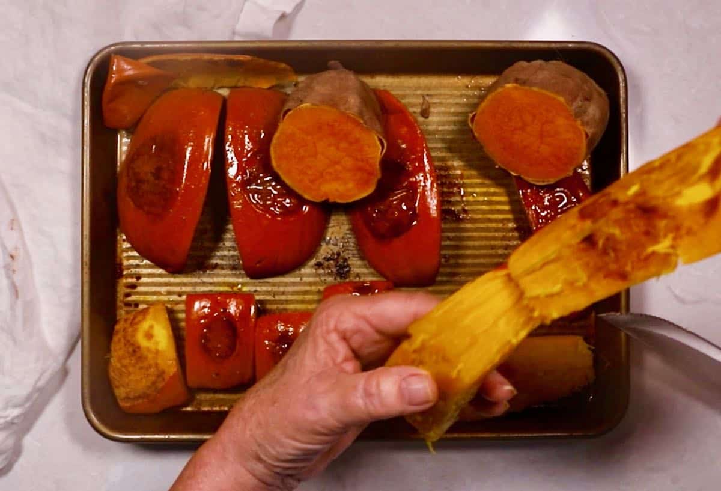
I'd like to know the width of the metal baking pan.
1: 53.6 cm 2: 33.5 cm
2
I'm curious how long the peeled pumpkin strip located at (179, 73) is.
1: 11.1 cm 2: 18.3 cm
1
